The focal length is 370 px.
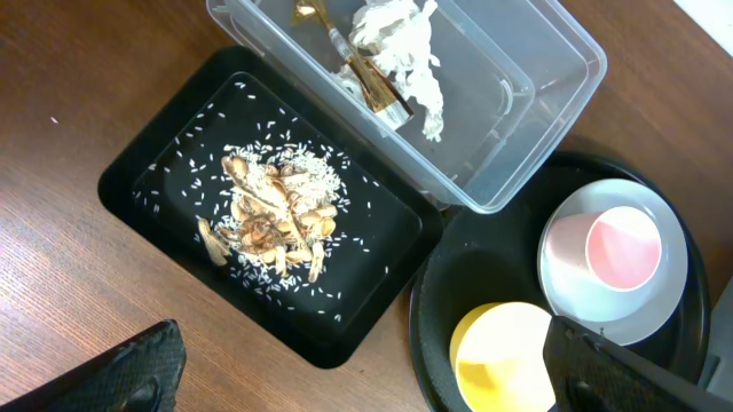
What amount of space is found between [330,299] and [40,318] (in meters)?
0.264

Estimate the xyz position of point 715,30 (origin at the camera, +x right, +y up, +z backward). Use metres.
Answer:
(0.437, 0.223, -0.465)

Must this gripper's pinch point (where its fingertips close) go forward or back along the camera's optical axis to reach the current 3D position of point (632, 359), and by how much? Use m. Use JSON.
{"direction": "back", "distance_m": 0.027}

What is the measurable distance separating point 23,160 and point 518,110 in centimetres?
49.2

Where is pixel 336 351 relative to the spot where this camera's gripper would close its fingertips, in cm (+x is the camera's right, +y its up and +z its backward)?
(-3.1, -10.9, -27.1)

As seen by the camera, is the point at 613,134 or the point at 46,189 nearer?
the point at 46,189

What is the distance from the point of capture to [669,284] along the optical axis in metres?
0.430

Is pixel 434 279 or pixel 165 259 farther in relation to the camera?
pixel 434 279

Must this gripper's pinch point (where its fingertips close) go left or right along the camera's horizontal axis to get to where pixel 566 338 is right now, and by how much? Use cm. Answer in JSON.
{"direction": "right", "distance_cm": 4.7}

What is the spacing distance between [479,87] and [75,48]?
0.404 m

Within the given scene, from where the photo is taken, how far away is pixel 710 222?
1.522ft

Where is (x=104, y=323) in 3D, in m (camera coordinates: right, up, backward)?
(-0.246, -0.108, -0.344)

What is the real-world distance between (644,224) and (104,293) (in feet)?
1.656

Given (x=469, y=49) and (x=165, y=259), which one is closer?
(x=165, y=259)

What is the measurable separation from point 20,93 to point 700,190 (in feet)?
2.465

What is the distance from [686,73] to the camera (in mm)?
463

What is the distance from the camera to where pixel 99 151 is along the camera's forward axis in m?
0.346

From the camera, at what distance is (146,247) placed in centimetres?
35.1

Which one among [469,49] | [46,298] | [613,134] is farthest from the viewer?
[613,134]

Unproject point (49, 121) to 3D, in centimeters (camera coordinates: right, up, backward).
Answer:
(-29.4, 7.9, -34.0)

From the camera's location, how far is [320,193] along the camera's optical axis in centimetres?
37.6

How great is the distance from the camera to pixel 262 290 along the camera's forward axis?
1.202 ft

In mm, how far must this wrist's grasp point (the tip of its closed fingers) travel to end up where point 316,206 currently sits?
285

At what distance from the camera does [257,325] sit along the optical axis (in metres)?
0.367

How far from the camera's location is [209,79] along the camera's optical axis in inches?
13.77

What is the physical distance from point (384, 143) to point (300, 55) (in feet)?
0.318

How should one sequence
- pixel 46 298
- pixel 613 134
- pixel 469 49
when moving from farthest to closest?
pixel 613 134 > pixel 469 49 > pixel 46 298
